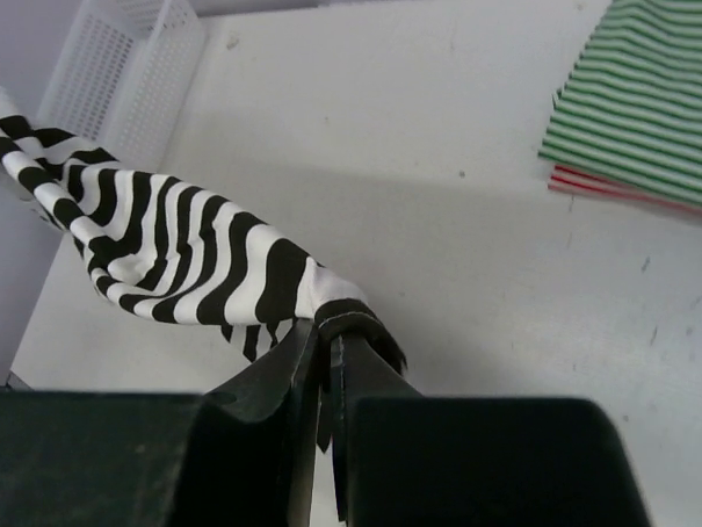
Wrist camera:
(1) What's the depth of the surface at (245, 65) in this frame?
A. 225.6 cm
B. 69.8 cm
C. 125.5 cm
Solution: B
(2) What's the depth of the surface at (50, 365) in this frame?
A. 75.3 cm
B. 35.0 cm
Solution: A
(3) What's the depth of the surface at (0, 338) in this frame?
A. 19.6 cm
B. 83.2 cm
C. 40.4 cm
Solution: B
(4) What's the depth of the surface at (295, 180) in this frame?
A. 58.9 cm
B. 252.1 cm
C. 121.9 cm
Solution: A
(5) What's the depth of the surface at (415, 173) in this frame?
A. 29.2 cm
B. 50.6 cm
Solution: B
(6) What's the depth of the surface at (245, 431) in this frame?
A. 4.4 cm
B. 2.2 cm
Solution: A
